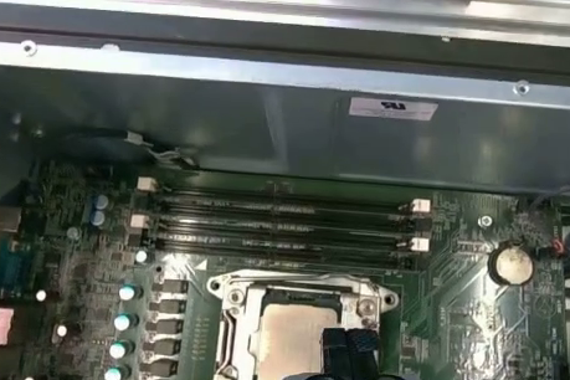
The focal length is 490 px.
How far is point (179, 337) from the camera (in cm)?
26.2
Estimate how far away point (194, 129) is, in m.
0.23
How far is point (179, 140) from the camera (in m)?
0.25
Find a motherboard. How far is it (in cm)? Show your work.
Location: (163, 286)
Edges: (16, 310), (563, 289)
Span in pixels = √((563 − 16)² + (310 − 289)²) = 547 px
True span ≈ 28.9 cm
Distance = focal length × true span / span in pixels = 490 × 28.9 / 547 = 25.9 cm
